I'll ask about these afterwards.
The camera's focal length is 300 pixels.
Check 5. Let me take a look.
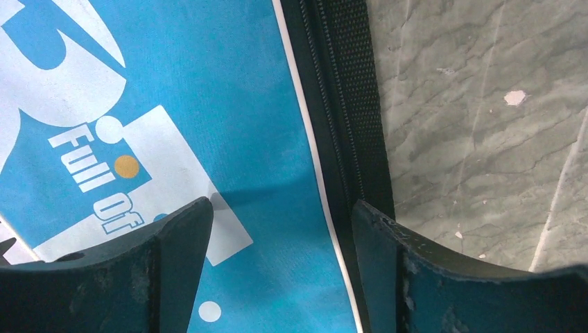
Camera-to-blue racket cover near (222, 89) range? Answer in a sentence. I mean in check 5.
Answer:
Measured from the camera, the blue racket cover near (222, 89) is 13.5 centimeters away.
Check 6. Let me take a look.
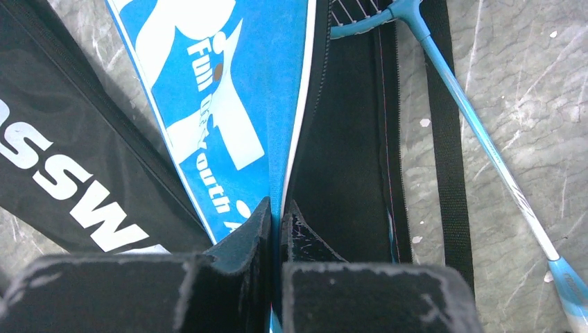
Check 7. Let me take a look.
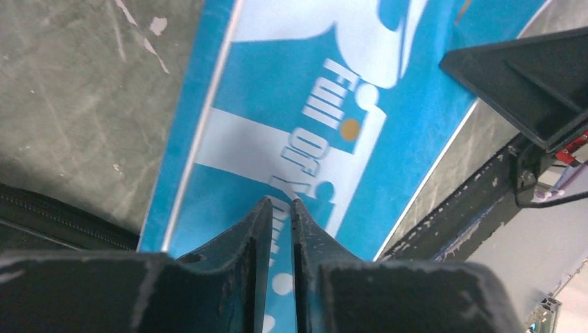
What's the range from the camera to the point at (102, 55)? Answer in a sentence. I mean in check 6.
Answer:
Relative to the camera, the point at (102, 55) sits at a depth of 24.8 centimeters.
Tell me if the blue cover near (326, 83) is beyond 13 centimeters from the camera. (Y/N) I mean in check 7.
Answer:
Y.
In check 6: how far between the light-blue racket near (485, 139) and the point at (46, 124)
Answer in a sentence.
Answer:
The point at (46, 124) lies at a distance from the light-blue racket near (485, 139) of about 35.1 centimeters.
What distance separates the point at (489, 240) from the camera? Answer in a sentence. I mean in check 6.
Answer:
The distance from the camera to the point at (489, 240) is 23.6 centimeters.
